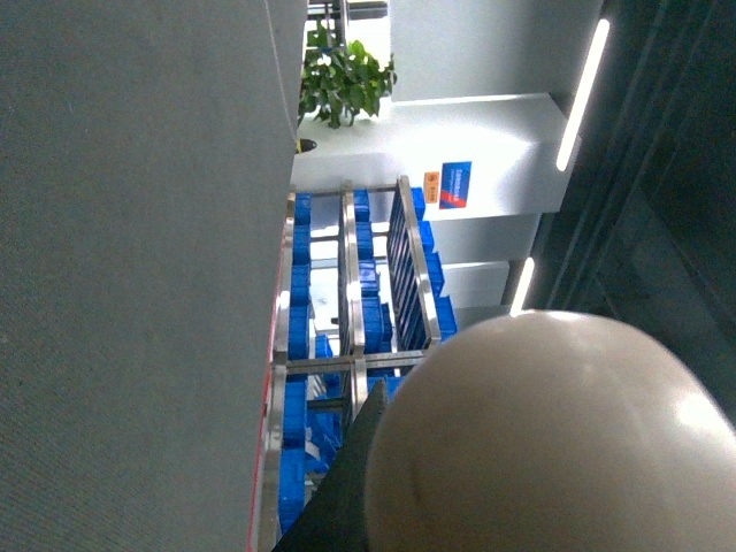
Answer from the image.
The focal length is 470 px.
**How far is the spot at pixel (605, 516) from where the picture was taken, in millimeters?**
I'd estimate 62 mm.

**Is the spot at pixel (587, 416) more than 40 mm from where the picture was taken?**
Yes

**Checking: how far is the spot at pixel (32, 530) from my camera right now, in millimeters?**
217 mm or so.

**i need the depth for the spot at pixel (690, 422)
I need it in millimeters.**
Roughly 69 mm from the viewpoint.

